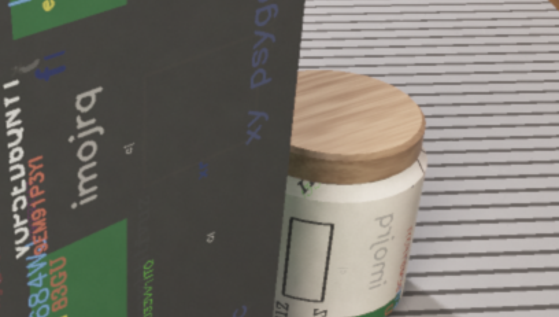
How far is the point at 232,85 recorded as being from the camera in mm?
318

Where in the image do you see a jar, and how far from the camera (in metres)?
(348, 202), 0.434 metres

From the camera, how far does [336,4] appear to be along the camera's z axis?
0.808 meters

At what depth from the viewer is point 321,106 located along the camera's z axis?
0.462 meters

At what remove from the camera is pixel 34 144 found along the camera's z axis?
0.268 m

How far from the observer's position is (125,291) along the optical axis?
1.053 feet

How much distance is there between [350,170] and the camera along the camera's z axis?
43.0 centimetres

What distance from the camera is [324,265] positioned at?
0.450 metres

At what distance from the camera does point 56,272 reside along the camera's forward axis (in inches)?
11.59
